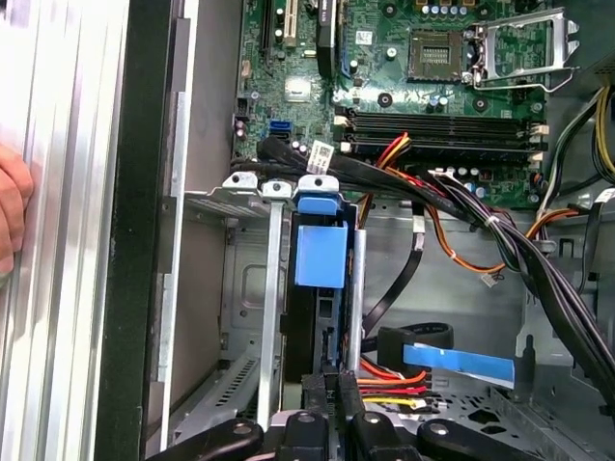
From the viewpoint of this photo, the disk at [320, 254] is 16.6 cm away.
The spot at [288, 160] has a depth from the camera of 25.1 cm.
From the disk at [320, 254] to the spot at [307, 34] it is 22.8 cm.
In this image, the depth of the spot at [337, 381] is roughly 14.4 cm.
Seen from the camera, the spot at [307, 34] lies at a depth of 31.5 cm.
